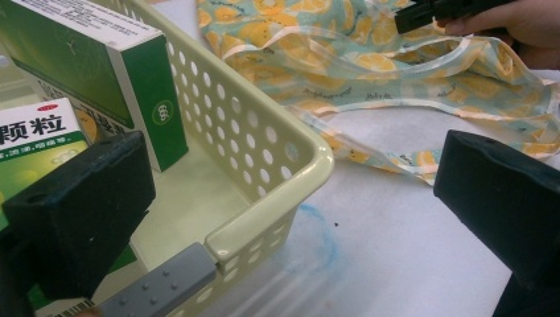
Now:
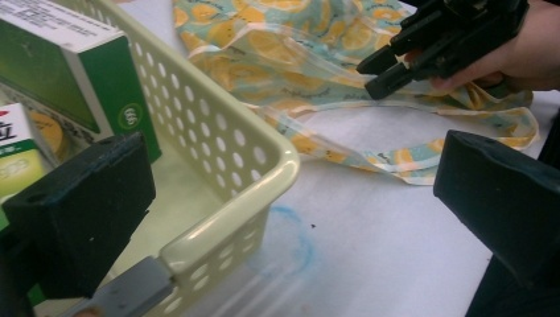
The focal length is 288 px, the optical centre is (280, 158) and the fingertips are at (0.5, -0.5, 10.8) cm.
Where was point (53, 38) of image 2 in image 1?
[98, 37]
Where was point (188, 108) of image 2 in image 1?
[218, 106]
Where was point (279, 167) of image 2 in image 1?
[313, 163]
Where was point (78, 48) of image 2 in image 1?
[121, 46]
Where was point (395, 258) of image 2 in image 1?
[418, 258]
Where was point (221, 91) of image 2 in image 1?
[253, 88]
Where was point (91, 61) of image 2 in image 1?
[132, 59]
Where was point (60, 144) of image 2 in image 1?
[95, 138]
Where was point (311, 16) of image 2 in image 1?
[336, 15]
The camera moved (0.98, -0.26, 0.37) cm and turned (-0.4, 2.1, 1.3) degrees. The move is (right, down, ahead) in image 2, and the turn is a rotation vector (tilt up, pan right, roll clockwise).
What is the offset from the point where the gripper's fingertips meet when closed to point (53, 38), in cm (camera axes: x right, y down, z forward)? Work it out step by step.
Match in image 1: (98, 37)
Lens distortion: small
Without the rotation = (98, 37) rotated by (0.4, -2.1, -1.3) degrees = (79, 36)
Disparity in x = 79 - 53 = 26 px
Pixels from centre = 79 - 280 = -201 px
Depth = (focal length · move right - pixels from centre · move ahead) / disparity = (288 · 0.98 - (-201) · 0.37) / 26 = (282.24 - (-74.37)) / 26 = 356.61 / 26 = 13.7 cm
Right of the camera = (x - centre x) · depth / focal length = (53 - 280) · 13.7 / 288 = -10.8 cm
Down from the camera = (y - centre y) · depth / focal length = (38 - 158) · 13.7 / 288 = -5.7 cm
Offset = (right, down, depth) - fingertips = (-10.8, -5.7, 13.7) - (0.5, -0.5, 10.8) = (-11.3, -5.2, 2.9) cm
Would the fingertips close on that exact spot? no
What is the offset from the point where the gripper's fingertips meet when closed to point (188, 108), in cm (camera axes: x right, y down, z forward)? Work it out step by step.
Match in image 1: (218, 106)
Lens distortion: small
Without the rotation = (218, 106) rotated by (0.4, -2.1, -1.3) degrees = (206, 105)
Disparity in x = 206 - 188 = 18 px
Pixels from centre = 206 - 280 = -74 px
Depth = (focal length · move right - pixels from centre · move ahead) / disparity = (288 · 0.98 - (-74) · 0.37) / 18 = (282.24 - (-27.38)) / 18 = 309.62 / 18 = 17.2 cm
Right of the camera = (x - centre x) · depth / focal length = (188 - 280) · 17.2 / 288 = -5.5 cm
Down from the camera = (y - centre y) · depth / focal length = (108 - 158) · 17.2 / 288 = -3.0 cm
Offset = (right, down, depth) - fingertips = (-5.5, -3.0, 17.2) - (0.5, -0.5, 10.8) = (-6.0, -2.5, 6.4) cm
Would the fingertips close on that exact spot? no
